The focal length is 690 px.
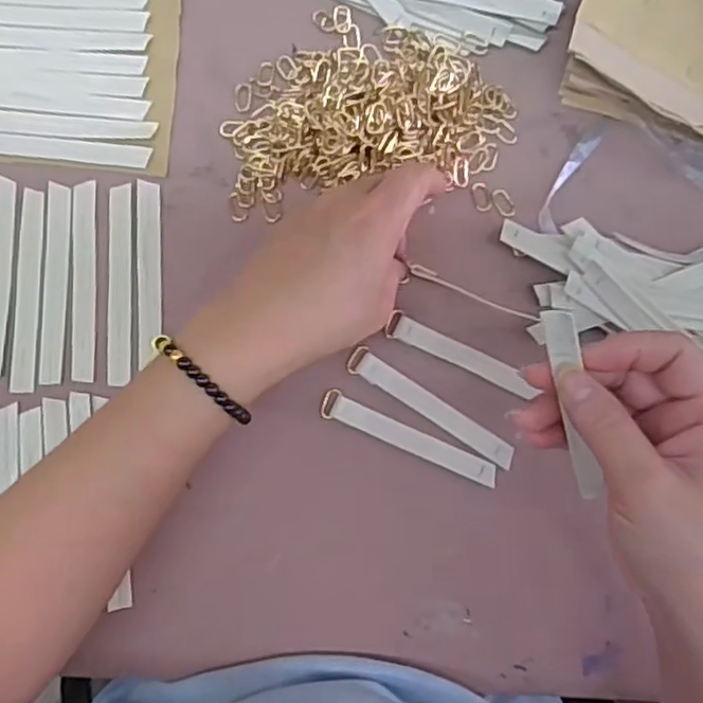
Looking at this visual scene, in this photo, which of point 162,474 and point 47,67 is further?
point 47,67

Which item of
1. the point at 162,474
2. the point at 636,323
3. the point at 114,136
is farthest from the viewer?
the point at 114,136

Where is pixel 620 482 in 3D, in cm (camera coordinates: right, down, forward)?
(10.7, 5.2, 27.3)

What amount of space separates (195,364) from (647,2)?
0.332m

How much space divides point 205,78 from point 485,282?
20.4 cm

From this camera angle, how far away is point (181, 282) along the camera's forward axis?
39.7 cm

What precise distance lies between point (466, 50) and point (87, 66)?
0.740 feet

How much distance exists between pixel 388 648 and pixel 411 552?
2.07 inches

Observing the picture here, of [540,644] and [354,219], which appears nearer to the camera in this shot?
[354,219]

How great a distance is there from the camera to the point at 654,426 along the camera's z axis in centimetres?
29.5

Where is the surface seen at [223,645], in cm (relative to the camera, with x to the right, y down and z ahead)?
(-7.0, 16.1, 37.9)

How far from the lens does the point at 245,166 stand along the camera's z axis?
0.400m

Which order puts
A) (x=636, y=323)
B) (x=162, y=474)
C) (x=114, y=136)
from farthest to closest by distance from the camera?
(x=114, y=136), (x=636, y=323), (x=162, y=474)

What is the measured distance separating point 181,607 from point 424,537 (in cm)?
14.0

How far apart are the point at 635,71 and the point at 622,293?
137mm

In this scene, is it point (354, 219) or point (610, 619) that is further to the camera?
point (610, 619)

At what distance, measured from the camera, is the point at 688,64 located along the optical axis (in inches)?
15.67

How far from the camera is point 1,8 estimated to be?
1.348ft

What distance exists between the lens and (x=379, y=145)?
390 mm

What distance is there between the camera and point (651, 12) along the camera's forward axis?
1.307ft

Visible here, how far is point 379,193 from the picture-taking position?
335mm

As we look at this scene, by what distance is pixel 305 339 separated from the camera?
1.011 ft

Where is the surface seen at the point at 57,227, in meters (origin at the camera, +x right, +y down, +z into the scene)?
(-0.169, -0.072, 0.397)
